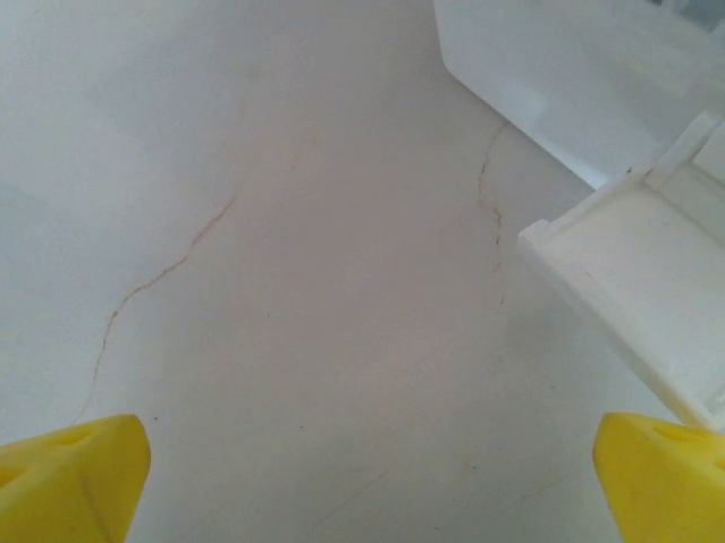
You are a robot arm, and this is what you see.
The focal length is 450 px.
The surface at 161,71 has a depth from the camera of 228 millimetres.
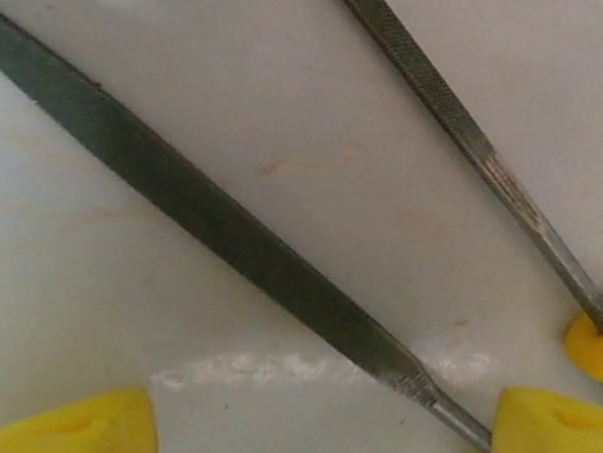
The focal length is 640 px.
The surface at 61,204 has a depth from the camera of 82 millimetres.
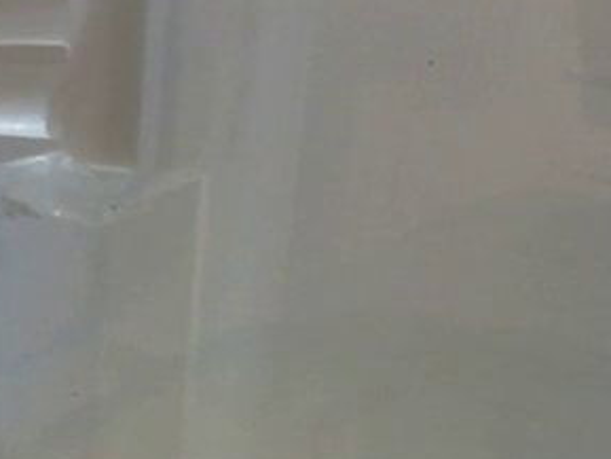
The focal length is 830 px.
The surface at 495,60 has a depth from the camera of 172 millimetres.
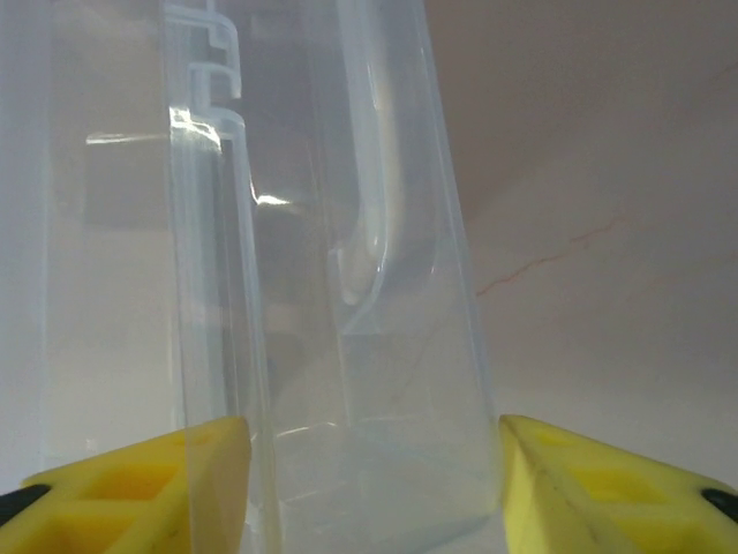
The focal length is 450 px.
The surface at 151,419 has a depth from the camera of 280 millimetres.
